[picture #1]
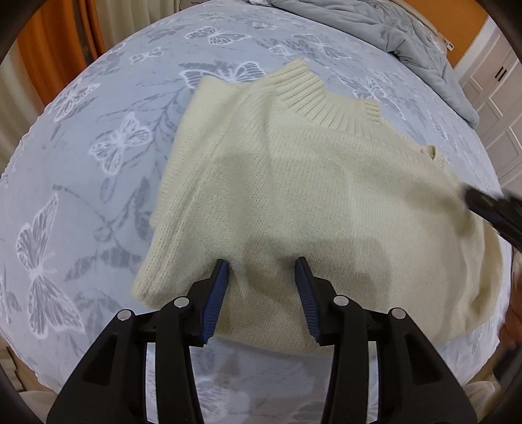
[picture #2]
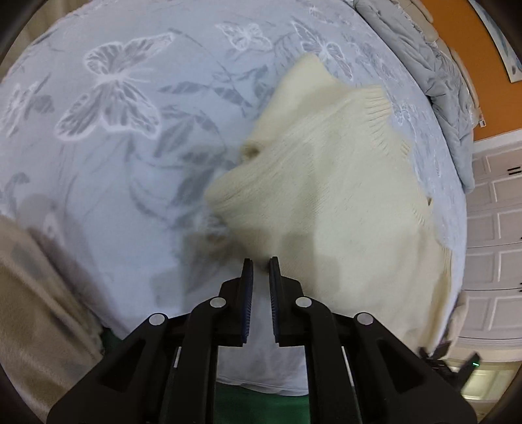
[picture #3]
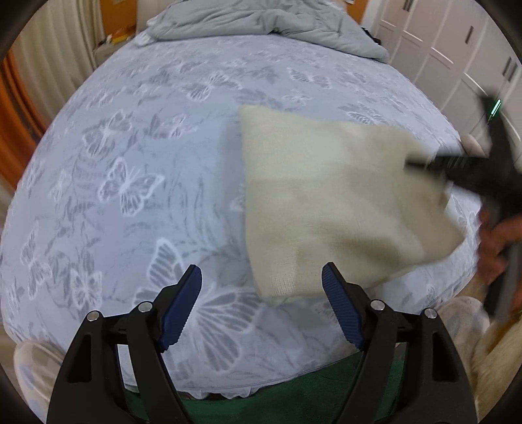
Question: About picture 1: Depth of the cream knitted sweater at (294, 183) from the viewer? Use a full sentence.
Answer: The distance between the lens and the cream knitted sweater at (294, 183) is 15.0 cm.

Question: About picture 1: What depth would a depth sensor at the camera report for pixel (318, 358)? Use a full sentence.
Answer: The scene depth at pixel (318, 358) is 11.8 cm.

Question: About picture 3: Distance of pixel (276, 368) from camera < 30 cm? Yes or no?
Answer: Yes.

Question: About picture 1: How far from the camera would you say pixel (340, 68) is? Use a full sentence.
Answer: From the lens, pixel (340, 68) is about 30.0 cm away.

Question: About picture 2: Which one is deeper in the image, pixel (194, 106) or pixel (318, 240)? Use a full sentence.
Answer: Of pixel (318, 240) and pixel (194, 106), the more distant from the viewpoint is pixel (318, 240).

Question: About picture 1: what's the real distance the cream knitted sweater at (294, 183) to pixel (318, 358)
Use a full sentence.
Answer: Taking depth into account, the cream knitted sweater at (294, 183) and pixel (318, 358) are 13.8 cm apart.

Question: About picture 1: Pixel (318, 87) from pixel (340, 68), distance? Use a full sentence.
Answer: Going straight from pixel (318, 87) to pixel (340, 68) covers 20.3 cm.

